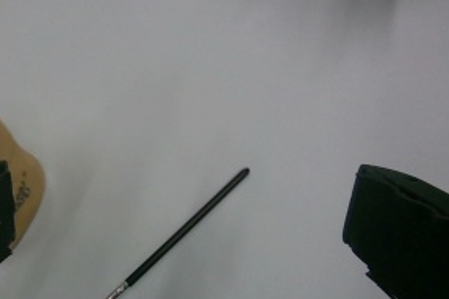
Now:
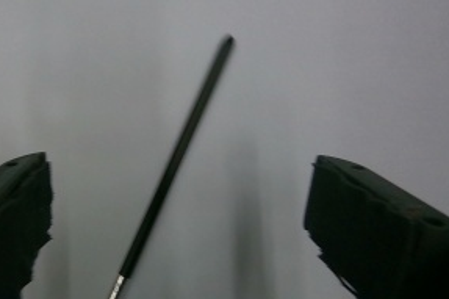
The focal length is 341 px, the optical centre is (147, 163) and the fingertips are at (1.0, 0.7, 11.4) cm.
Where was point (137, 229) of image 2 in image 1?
[154, 252]
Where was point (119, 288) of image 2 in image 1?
[120, 292]
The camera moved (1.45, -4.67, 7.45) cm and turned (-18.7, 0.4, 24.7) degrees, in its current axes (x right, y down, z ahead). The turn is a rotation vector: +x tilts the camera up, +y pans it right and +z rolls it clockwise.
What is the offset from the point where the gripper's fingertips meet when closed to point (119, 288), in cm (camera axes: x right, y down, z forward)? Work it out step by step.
In image 1: (120, 292)
Lens distortion: small
Without the rotation = (120, 292) rotated by (18.7, -0.4, -24.7) degrees = (149, 178)
Parallax in y = 178 - 288 = -110 px
Pixels from centre = 178 - 163 = 15 px
Depth = (focal length × move down - pixels from centre × move ahead) / parallax = (341 × (-4.67) - 15 × 7.45) / (-110) = (-1592.47 - 111.75) / (-110) = -1704.22 / (-110) = 15.5 cm
Right of the camera = (x - centre x) × depth / focal length = (119 - 147) × 15.5 / 341 = -1.3 cm
Down from the camera = (y - centre y) × depth / focal length = (288 - 163) × 15.5 / 341 = 5.7 cm
From the fingertips = (right, down, depth) - fingertips = (-1.3, 5.7, 15.5) - (1.0, 0.7, 11.4) = (-2.3, 5.0, 4.1) cm
Between the fingers? no
